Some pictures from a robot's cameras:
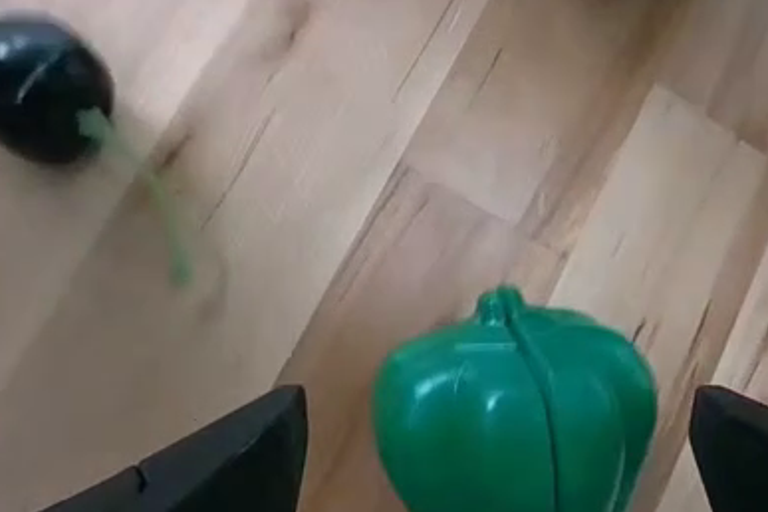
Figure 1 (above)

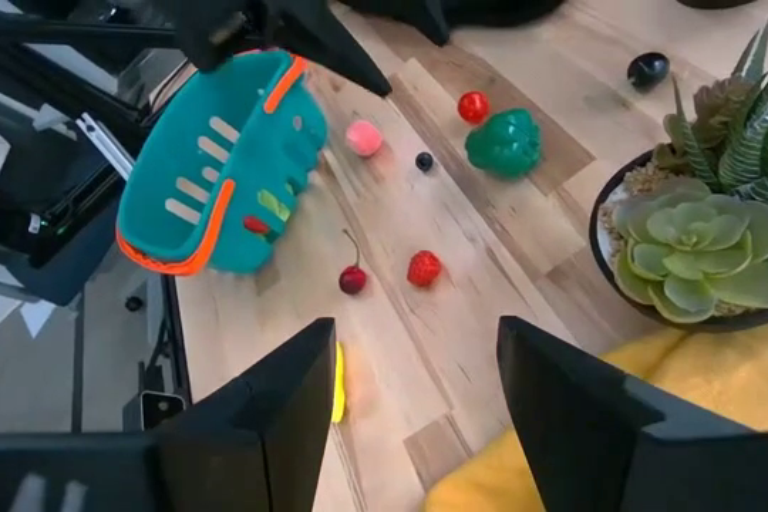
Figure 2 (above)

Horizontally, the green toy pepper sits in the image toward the right.
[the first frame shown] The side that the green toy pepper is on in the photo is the right.
